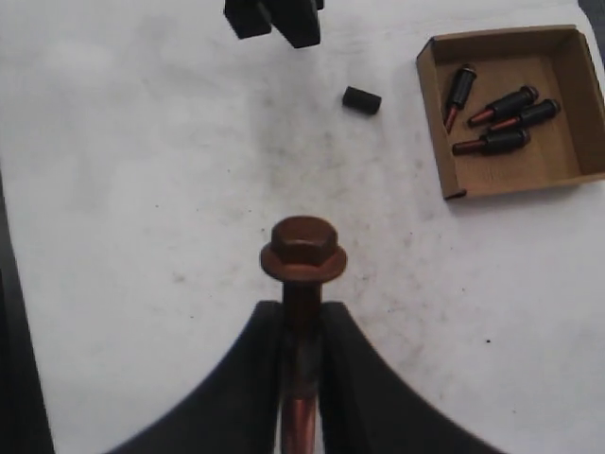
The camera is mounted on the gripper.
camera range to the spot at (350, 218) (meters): 0.423
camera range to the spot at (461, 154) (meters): 0.444
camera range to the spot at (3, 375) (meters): 0.362
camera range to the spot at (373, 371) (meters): 0.084
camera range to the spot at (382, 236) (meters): 0.424
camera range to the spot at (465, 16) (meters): 0.479
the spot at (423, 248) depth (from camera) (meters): 0.427
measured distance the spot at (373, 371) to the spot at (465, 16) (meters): 0.479
